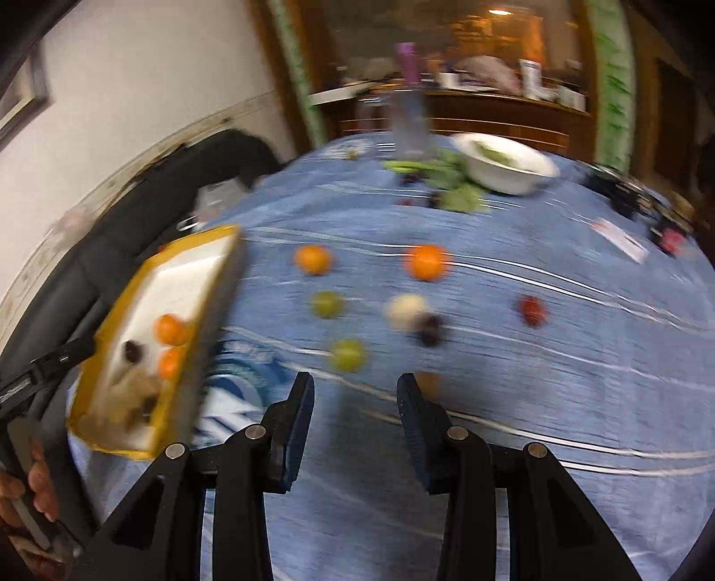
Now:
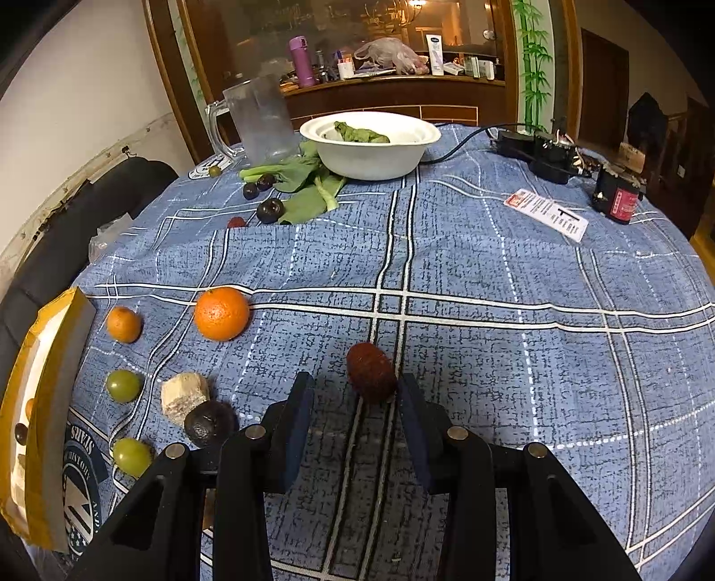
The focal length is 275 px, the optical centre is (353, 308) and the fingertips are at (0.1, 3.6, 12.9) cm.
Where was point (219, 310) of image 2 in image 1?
[434, 260]
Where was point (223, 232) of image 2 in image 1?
[401, 207]
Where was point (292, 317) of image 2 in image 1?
[477, 274]
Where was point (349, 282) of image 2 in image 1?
[510, 259]
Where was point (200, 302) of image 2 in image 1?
[419, 250]
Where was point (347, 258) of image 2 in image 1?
[506, 245]
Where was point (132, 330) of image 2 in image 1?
[325, 265]
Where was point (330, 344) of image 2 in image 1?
[506, 292]
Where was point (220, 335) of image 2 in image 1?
[431, 276]
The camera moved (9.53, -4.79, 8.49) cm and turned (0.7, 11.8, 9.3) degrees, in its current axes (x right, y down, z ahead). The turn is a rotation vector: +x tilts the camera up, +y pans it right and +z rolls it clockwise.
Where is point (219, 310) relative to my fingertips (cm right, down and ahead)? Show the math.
Same point in image 1: (434, 260)
Lens distortion: too large to triangulate
Depth ≈ 14.7 cm
Right of the camera ≈ -7.8 cm
Down from the camera ≈ 0.2 cm
From the fingertips = (right, down, depth) − fingertips = (-7.8, 0.2, 14.7) − (0.1, 3.6, 12.9) = (-7.9, -3.4, 1.8) cm
Would closing now pinch that exact spot? no
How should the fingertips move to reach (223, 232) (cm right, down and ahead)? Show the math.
Same point in image 1: (401, 207)
Lens distortion: too large to triangulate
Depth ≈ 21.5 cm
Right of the camera ≈ -11.4 cm
Down from the camera ≈ -6.7 cm
From the fingertips = (right, down, depth) − fingertips = (-11.4, -6.7, 21.5) − (0.1, 3.6, 12.9) = (-11.5, -10.3, 8.6) cm
Would closing now pinch that exact spot? no
